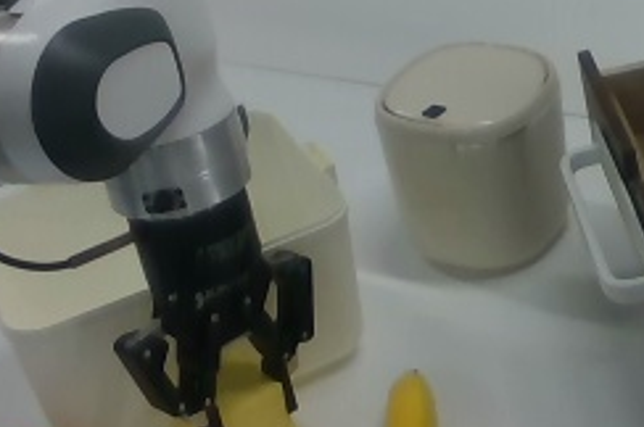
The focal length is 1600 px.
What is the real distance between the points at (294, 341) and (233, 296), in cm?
6.6
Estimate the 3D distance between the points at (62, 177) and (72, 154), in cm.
1.9
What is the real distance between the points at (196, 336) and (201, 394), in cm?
3.9
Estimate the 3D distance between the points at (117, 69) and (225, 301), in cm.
21.7
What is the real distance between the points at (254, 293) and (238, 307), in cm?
1.4
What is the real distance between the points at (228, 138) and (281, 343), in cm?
16.3
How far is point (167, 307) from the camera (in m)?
0.99
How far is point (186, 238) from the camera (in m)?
0.97
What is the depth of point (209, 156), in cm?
95.0
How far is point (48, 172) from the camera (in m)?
0.85
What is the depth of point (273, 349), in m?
1.05
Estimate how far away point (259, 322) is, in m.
1.03
